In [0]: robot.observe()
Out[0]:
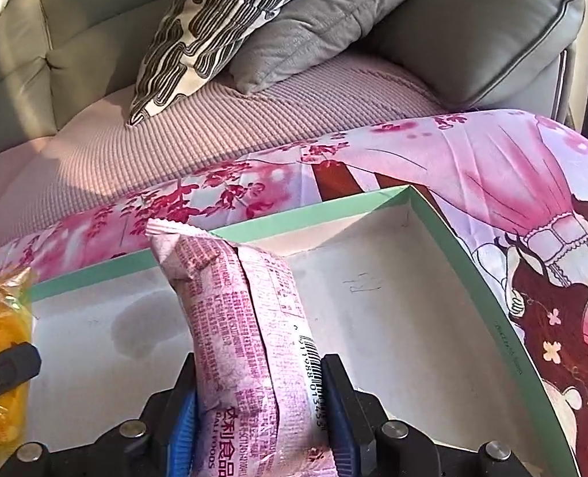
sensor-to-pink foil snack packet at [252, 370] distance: 9.3 cm.
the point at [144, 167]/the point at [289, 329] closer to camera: The point at [289, 329].
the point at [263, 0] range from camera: 36.1 cm.
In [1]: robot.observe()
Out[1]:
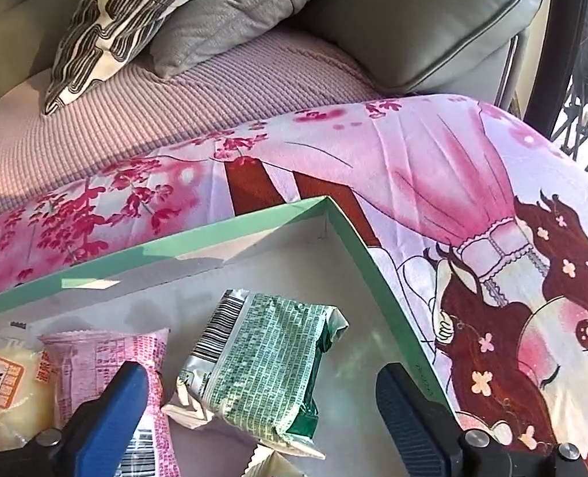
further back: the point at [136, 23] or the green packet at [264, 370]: The point at [136, 23].
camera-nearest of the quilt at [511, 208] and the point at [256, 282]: The point at [256, 282].
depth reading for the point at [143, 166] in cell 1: 27.1 cm.
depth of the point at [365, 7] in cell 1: 37.0 cm.
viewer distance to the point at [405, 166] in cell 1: 25.6 cm.
